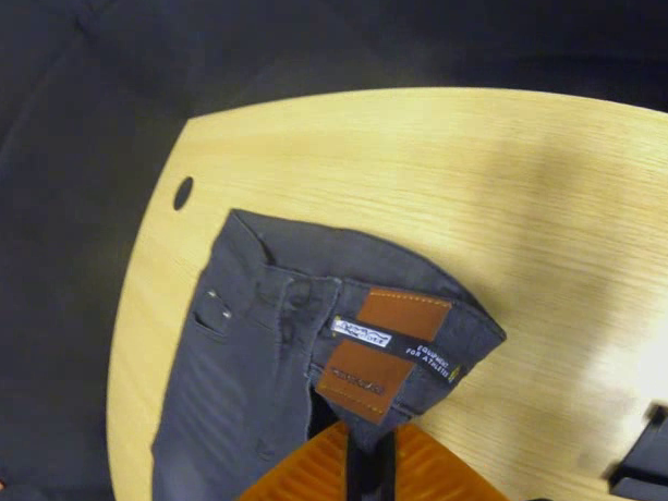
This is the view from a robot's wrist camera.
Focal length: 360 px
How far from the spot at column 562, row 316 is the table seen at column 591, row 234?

60 mm.

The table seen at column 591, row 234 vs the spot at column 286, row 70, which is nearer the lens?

The table seen at column 591, row 234.

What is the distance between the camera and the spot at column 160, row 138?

544 mm.

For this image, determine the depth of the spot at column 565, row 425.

143 mm.

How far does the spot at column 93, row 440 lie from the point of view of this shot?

537 mm.

